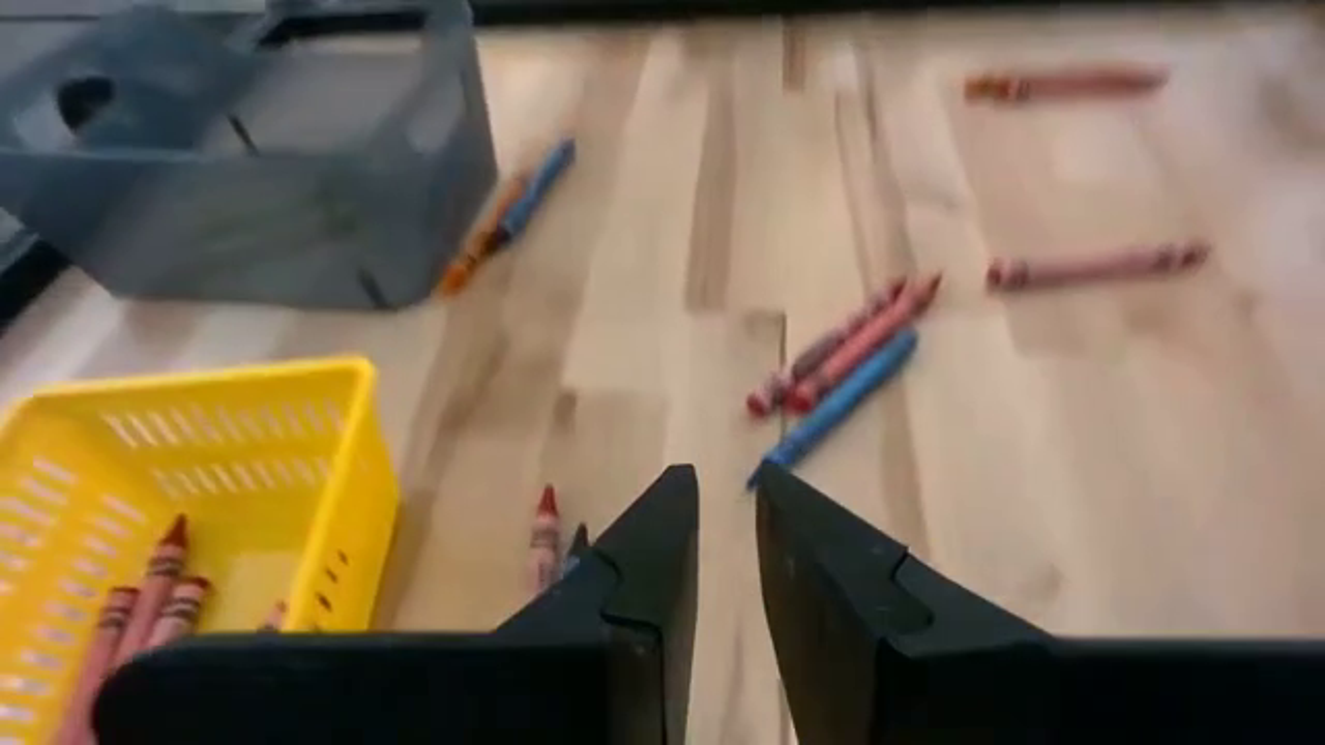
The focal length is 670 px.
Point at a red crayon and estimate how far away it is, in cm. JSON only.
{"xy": [1015, 276], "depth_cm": 27.6}
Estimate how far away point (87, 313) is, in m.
0.314
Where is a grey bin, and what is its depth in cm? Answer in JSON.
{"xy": [315, 220], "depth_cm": 26.0}
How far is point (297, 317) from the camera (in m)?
0.301
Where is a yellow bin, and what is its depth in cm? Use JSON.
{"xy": [245, 448], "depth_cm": 21.8}
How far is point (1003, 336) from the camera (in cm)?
26.1
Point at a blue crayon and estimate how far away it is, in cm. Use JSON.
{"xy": [560, 158], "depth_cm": 35.5}
